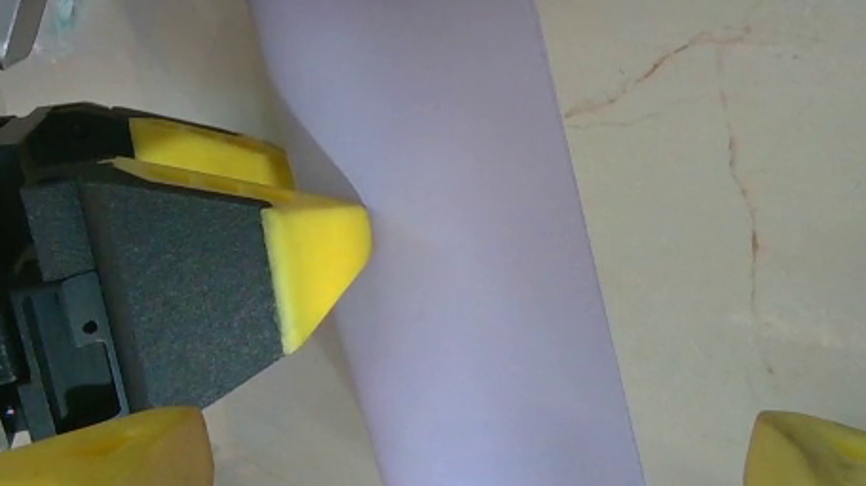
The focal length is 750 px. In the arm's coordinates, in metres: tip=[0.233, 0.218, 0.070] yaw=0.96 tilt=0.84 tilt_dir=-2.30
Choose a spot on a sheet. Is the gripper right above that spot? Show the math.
Sheet: pixel (435, 198)
Going straight down, the gripper lands at: (729, 288)
Offset right in the picture ≈ -0.081 m
Offset up in the picture ≈ -0.009 m (as if seen from straight overhead; perspective puts the point's pixel above the landing spot)
Picture right, in the arm's axes = (cos(yaw), sin(yaw)) = (cos(0.96), sin(0.96)) = (0.574, 0.819)
Picture up, in the arm's axes = (-sin(yaw), cos(yaw)) = (-0.819, 0.574)
Move = offset right * picture right + offset up * picture up = -0.081 * (0.574, 0.819) + (-0.009) * (-0.819, 0.574) = (-0.039, -0.072) m
New position = tip + move = (0.233, 0.218) + (-0.039, -0.072) = (0.194, 0.146) m
Distance to move = sqrt((-0.039)^2 + (-0.072)^2) = 0.082 m
Lined up (within 0.02 m)? 0.082 >= 0.02, so no
